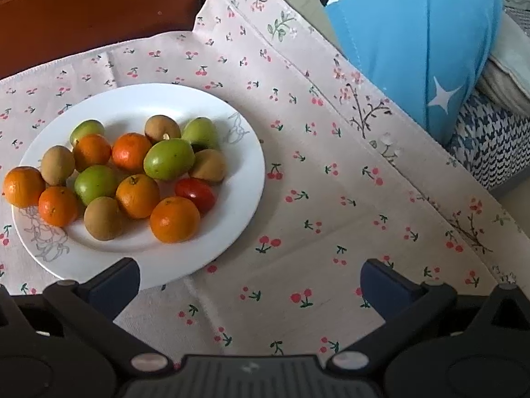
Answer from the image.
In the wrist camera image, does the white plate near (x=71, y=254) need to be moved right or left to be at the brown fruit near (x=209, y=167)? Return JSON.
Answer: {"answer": "right"}
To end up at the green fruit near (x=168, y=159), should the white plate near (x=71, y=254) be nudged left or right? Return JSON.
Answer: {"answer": "right"}
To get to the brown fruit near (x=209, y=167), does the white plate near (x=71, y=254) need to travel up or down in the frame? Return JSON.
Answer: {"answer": "up"}
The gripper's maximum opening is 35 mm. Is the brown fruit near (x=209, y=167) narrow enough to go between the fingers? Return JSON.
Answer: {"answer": true}
